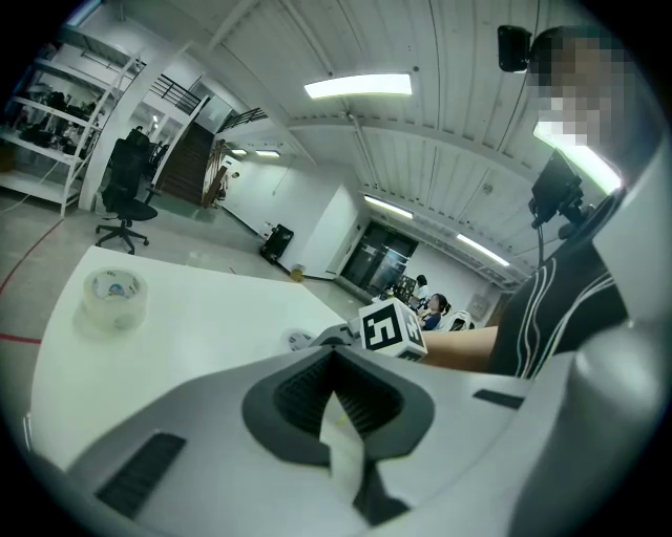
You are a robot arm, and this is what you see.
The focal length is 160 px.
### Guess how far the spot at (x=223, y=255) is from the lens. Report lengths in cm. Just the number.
236.5

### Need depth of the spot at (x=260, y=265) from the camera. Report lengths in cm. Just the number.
287.2

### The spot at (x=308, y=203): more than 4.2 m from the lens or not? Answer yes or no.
no

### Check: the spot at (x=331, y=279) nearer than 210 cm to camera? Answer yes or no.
no

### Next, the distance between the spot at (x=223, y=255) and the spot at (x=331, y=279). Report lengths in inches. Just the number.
112.7

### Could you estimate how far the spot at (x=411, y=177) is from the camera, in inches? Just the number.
91.3

